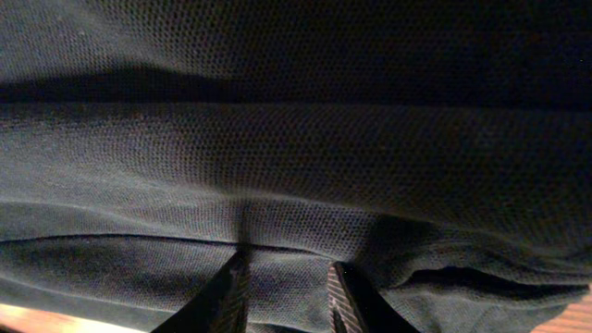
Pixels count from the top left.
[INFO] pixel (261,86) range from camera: 3 inches.
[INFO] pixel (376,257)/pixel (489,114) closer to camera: Pixel (489,114).
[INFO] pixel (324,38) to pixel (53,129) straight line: 3 inches.
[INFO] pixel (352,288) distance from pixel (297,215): 1 inch.
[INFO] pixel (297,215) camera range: 3 inches.
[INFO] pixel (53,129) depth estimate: 3 inches.
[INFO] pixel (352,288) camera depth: 3 inches.
